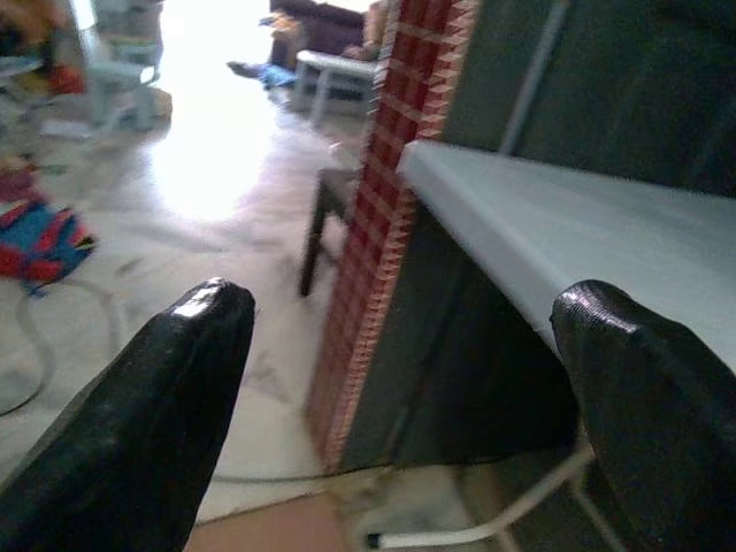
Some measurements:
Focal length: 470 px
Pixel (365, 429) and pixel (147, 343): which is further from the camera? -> Pixel (365, 429).
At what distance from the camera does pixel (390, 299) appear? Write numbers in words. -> Twenty-eight inches.
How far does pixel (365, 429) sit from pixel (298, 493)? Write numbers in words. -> Seven inches.
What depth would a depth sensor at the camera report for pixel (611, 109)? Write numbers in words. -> Twenty-four inches.
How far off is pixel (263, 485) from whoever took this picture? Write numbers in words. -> Thirty-four inches.
